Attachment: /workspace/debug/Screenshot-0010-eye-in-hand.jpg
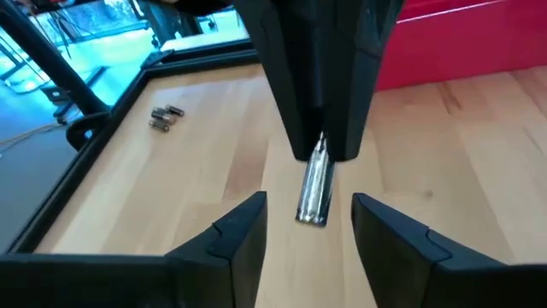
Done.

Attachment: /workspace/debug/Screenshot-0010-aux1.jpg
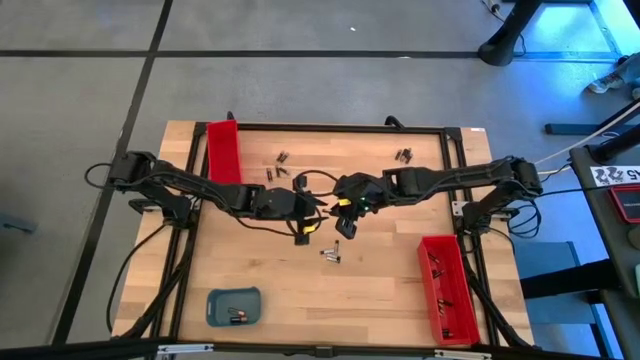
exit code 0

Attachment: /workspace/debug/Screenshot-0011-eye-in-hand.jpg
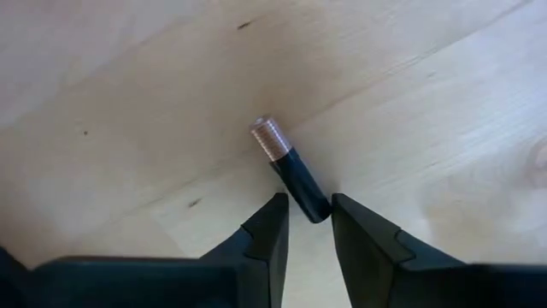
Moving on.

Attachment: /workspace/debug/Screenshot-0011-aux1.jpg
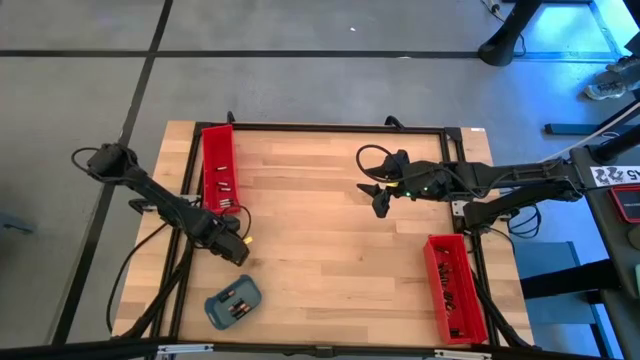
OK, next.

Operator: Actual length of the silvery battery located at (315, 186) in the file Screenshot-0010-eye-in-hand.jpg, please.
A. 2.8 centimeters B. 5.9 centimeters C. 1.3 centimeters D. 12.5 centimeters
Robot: A. 2.8 centimeters
